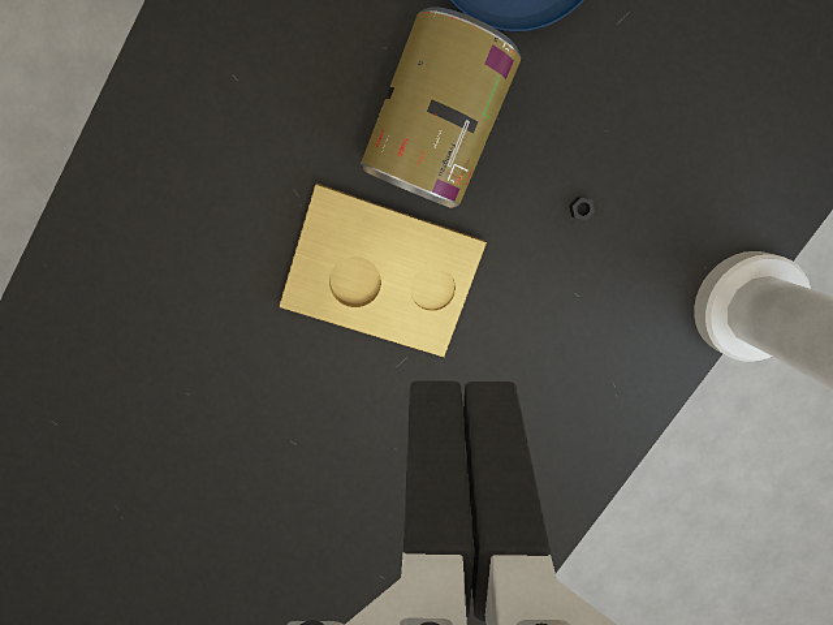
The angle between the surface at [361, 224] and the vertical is 90°.
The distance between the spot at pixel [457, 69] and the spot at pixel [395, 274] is 6.1 inches.
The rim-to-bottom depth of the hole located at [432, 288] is 0.2 inches.
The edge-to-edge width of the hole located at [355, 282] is 1.6 inches.
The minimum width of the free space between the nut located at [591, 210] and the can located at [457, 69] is 3.6 inches.
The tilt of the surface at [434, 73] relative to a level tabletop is 24°.
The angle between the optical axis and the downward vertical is 16°.
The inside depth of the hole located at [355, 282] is 0.5 inches.
